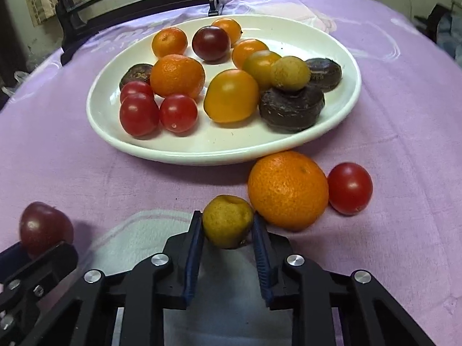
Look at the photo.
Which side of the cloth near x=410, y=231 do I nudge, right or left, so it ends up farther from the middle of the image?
left
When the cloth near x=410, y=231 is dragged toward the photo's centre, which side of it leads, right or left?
left
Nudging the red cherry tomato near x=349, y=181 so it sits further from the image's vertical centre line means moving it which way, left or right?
right
